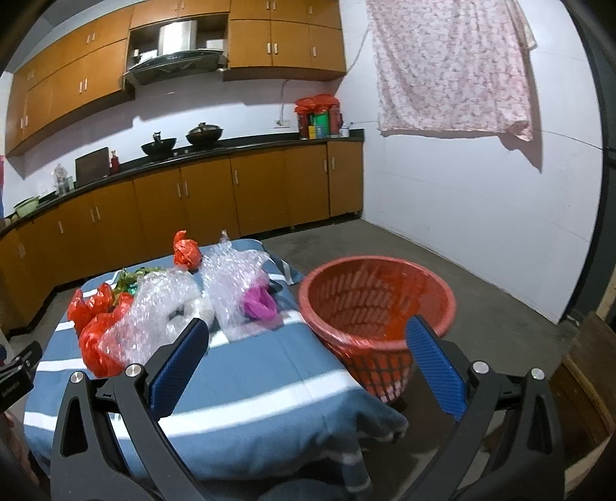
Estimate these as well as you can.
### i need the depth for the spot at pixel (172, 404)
6.5 centimeters

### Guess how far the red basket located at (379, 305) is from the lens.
54.3 centimeters

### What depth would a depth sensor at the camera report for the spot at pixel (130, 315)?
25.2 centimeters

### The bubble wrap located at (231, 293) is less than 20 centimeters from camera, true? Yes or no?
no

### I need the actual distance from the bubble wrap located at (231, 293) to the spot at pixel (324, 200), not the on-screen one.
181.0 centimeters

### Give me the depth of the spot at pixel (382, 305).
54.0 centimeters

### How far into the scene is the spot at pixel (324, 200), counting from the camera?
204.7 centimeters

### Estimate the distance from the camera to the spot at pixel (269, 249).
180.0 centimeters

